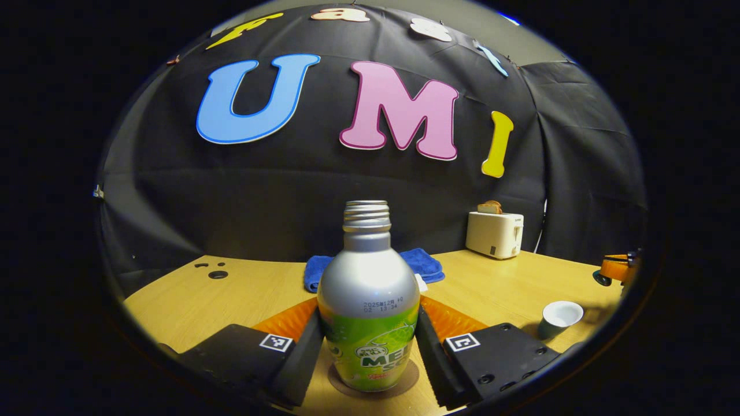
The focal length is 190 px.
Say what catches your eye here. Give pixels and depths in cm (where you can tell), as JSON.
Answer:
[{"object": "folded blue towel", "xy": [425, 263], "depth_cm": 40.6}, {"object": "teacup", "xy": [558, 319]}, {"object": "water bottle", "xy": [367, 300]}, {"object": "brown coaster", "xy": [411, 378]}, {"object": "white toaster", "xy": [496, 233], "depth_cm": 46.2}, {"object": "wooden table", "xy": [509, 283], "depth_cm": 28.8}]

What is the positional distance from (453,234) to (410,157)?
30.6 cm

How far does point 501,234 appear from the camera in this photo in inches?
17.53

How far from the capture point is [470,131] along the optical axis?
45.6 centimetres

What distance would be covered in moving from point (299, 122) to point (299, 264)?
1.200ft

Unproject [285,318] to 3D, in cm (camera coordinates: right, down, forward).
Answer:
(-5.6, 7.7, 8.9)

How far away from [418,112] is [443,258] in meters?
0.455

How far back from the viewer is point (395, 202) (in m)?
0.450

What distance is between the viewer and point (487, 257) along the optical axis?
1.598 ft

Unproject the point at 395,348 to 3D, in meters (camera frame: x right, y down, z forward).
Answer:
(0.013, 0.095, 0.084)

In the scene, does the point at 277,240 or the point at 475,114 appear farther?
the point at 475,114

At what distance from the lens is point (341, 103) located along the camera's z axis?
0.342m

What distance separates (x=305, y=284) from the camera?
0.292 metres

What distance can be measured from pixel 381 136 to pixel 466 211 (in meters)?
0.366

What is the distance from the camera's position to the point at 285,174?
0.356 meters

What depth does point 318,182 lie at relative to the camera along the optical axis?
383mm

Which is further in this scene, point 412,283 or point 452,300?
point 452,300

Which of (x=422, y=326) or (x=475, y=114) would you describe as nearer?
(x=422, y=326)
